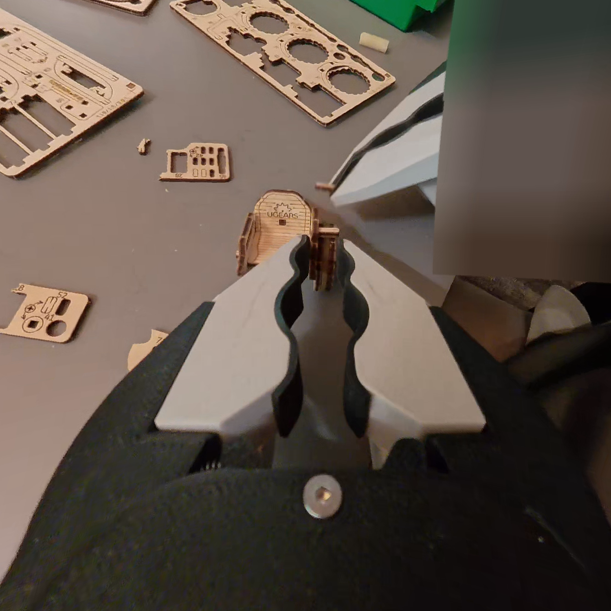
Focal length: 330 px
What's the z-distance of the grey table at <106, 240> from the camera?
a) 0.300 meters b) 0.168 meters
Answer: b)
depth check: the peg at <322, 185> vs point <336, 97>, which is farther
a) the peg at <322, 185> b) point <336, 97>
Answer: b)
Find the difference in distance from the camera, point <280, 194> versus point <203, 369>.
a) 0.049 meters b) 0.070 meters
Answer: b)
